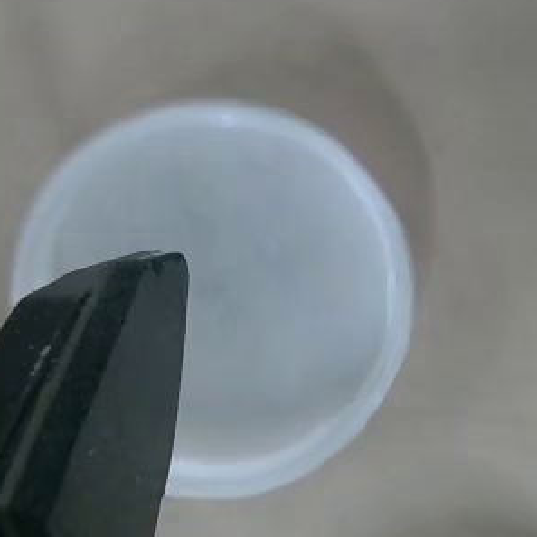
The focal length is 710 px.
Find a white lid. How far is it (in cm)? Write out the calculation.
Pixel: (286, 230)
Endpoints: (106, 131), (351, 436)
Span in pixels = √((351 - 106)² + (436 - 131)²) = 391 px
Physical span ≈ 6.8 cm
Distance from the camera = focal length · physical span / span in pixels = 710 · 6.8 / 391 = 12.3 cm
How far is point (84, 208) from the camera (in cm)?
12.2
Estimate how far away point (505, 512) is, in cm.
12.4
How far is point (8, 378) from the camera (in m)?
0.062
